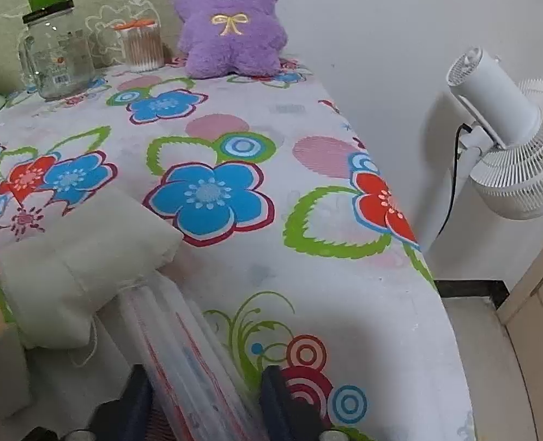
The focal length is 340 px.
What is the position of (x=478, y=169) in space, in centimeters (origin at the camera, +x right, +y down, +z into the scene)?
(36.5, -10.7, 50.5)

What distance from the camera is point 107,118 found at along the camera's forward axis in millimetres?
309

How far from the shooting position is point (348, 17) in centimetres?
49.3

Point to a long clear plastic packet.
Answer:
[204,397]

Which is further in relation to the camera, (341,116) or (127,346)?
(341,116)

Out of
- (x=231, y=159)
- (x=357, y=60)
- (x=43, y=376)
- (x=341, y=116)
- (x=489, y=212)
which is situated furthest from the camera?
(x=489, y=212)

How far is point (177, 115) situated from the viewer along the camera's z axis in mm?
306

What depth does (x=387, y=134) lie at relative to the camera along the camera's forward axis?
0.647m

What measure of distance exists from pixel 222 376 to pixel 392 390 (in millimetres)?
73

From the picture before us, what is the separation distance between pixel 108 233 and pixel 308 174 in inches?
5.53

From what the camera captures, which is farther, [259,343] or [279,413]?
[259,343]

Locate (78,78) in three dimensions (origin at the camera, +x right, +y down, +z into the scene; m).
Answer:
(-0.247, -0.210, 0.379)

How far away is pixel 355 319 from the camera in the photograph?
0.149 meters

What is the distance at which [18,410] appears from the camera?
0.092m

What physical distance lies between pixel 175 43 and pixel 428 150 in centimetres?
54.0

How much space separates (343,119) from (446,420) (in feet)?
0.902

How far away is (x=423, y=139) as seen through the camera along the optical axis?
65.7 centimetres

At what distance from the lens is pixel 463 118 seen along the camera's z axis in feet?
2.037

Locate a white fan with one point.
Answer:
[525, 145]
